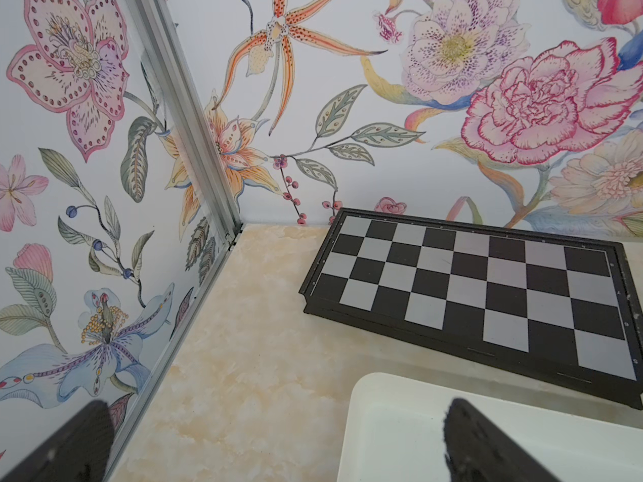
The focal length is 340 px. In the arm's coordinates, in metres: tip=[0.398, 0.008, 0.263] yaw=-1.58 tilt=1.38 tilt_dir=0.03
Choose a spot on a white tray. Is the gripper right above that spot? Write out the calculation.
White tray: at (587, 457)
Where the gripper would land: below the picture
Error right in the picture: about 0.198 m
Error up in the picture: about 0.062 m
Picture right, in the arm's axes = (cos(yaw), sin(yaw)) = (cos(-1.58), sin(-1.58)) = (-0.009, -1.000)
Picture up, in the arm's axes = (-sin(yaw), cos(yaw)) = (1.000, -0.009)
Move = error right * picture right + error up * picture up = 0.198 * (-0.009, -1.000) + 0.062 * (1.000, -0.009) = (0.060, -0.199) m
Target = tip + move = (0.398, 0.008) + (0.060, -0.199) = (0.458, -0.191) m
Distance to move = sqrt(0.060^2 + (-0.199)^2) = 0.208 m
Lined up (within 0.02 m)? 0.208 >= 0.02, so no
